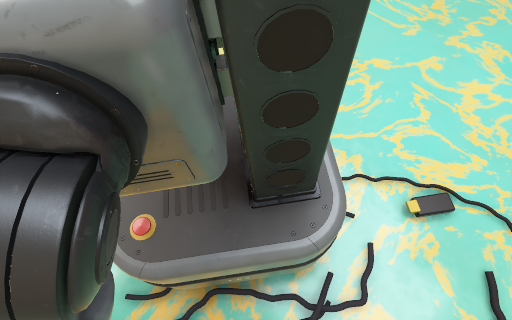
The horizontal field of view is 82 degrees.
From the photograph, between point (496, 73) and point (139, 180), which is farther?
point (496, 73)

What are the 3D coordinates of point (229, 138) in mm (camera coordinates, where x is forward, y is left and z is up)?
(607, 54, 44)

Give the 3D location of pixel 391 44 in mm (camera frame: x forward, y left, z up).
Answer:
(1033, -472, 402)

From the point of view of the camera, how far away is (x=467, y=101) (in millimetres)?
906

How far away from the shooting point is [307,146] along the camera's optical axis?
1.243ft

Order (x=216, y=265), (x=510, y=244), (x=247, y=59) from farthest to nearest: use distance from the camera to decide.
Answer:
(x=510, y=244) → (x=216, y=265) → (x=247, y=59)

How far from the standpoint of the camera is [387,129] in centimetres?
87.9

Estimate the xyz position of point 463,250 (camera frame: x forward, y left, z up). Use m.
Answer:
(0.713, -0.499, -0.218)

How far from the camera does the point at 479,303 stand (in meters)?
0.661

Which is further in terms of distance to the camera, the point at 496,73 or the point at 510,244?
the point at 496,73

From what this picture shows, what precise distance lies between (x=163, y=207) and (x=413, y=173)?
659mm

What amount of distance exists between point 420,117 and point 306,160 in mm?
649

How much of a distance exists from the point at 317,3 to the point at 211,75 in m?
0.127

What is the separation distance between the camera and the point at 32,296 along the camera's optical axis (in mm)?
138

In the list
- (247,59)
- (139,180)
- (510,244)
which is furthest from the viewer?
(510,244)

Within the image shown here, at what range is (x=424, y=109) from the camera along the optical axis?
903mm

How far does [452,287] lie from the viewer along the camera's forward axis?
26.73 inches

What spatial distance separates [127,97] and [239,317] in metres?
0.627

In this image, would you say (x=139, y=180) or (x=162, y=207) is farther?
(x=162, y=207)

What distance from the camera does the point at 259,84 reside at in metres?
0.265

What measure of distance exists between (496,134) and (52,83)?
1.053 meters

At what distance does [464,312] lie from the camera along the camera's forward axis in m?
0.655

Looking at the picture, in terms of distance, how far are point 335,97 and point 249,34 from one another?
4.73 inches
